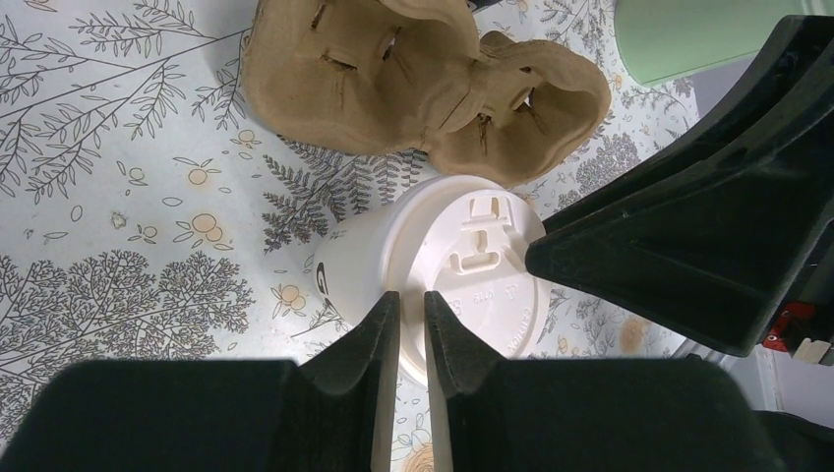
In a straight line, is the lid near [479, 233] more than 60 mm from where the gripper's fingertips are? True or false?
false
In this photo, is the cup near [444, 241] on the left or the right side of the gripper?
right
